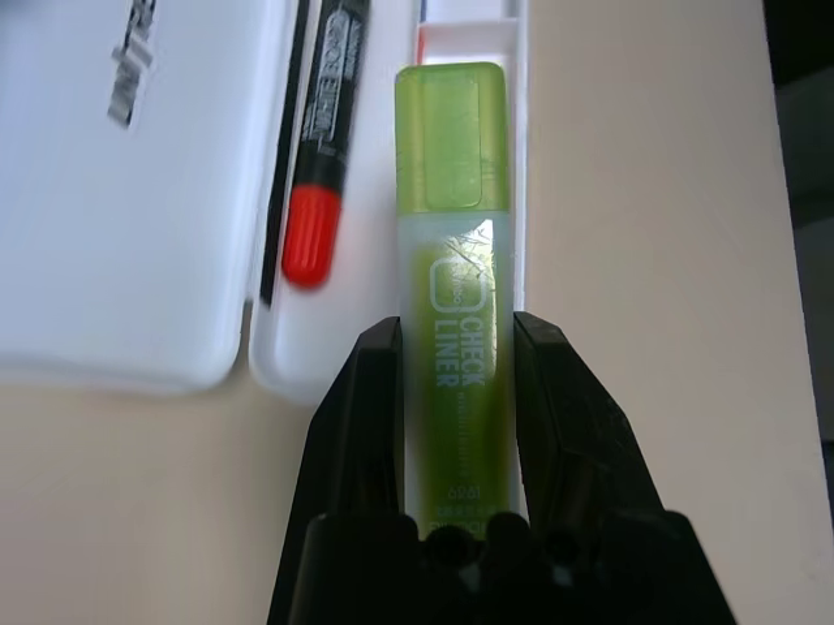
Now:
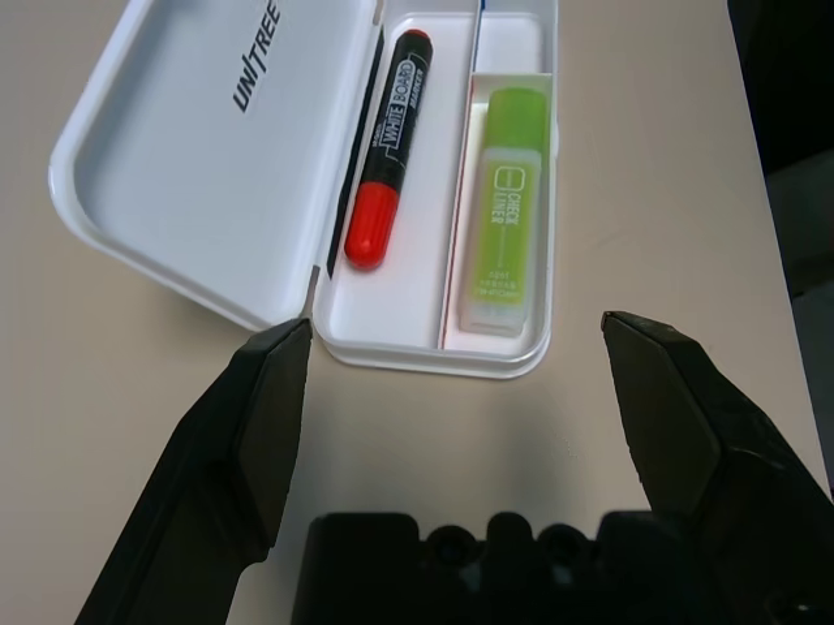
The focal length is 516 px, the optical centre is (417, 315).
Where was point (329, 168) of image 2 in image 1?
[254, 169]
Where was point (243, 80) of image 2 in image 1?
[120, 83]
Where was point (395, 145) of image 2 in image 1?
[329, 133]
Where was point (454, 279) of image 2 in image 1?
hidden
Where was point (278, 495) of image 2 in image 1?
on the gripper
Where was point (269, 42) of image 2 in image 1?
[150, 18]
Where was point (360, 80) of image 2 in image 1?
[282, 44]
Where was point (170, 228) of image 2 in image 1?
[53, 302]
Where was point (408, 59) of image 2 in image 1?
[339, 10]
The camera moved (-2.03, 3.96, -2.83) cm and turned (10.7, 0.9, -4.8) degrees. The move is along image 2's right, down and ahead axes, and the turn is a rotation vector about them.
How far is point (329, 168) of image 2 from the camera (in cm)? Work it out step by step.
In image 1: (254, 169)
Lens distortion: small
Corrected for the turn = (254, 169) rotated by (-10.7, -0.9, 4.8) degrees = (260, 256)
Shift in y = 256 - 168 = 88 px
Pixels from centre = 256 - 315 = -59 px
Depth = (focal length · move down - pixels from centre · move ahead) / shift = (516 · 3.96 - (-59) · (-2.83)) / 88 = (2043.36 - 166.97) / 88 = 1876.39 / 88 = 21.3 cm
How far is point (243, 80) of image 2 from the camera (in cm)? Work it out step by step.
In image 1: (120, 83)
Lens distortion: small
Corrected for the turn = (120, 83) rotated by (-10.7, -0.9, 4.8) degrees = (145, 167)
Shift in x = 145 - 243 = -98 px
Pixels from centre = 145 - 417 = -272 px
Depth = (focal length · move right - pixels from centre · move ahead) / shift = (516 · (-2.03) - (-272) · (-2.83)) / (-98) = (-1047.48 - 769.76) / (-98) = -1817.24 / (-98) = 18.5 cm
